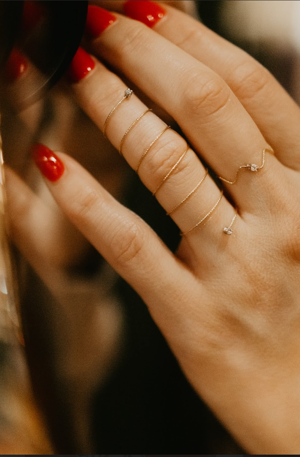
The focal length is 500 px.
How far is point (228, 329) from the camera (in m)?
0.169
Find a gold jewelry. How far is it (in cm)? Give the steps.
Position in the image: (249, 167)
Edge pixels: (225, 182), (273, 151)
Apparent size = √((273 - 225)² + (182 - 151)²) = 57 px
True size ≈ 1.8 cm
Distance = focal length × true size / apparent size = 500 × 1.8 / 57 = 15.8 cm
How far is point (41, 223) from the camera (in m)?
0.183
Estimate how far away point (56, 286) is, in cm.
20.0
